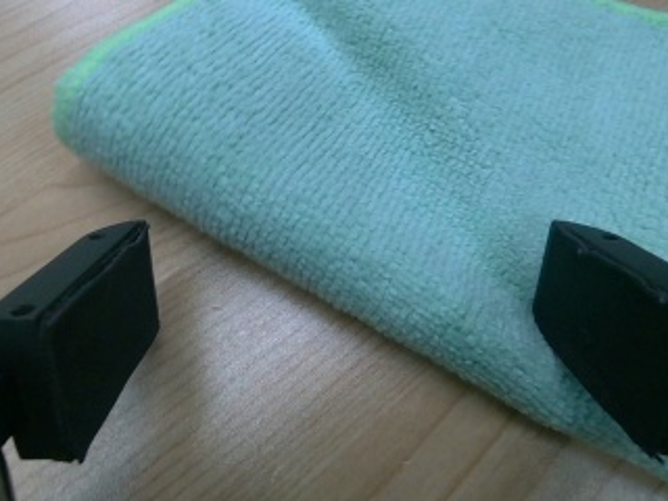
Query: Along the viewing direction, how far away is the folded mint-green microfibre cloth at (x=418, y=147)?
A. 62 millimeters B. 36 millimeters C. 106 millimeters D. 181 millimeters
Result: C
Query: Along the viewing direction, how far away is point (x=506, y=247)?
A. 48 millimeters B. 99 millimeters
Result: B
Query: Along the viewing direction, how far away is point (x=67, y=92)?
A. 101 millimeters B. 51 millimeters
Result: A
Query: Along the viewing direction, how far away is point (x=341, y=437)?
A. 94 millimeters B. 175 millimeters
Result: A
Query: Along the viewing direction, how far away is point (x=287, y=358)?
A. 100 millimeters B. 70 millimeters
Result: A
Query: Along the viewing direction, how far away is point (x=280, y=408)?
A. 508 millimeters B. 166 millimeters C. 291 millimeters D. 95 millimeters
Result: D
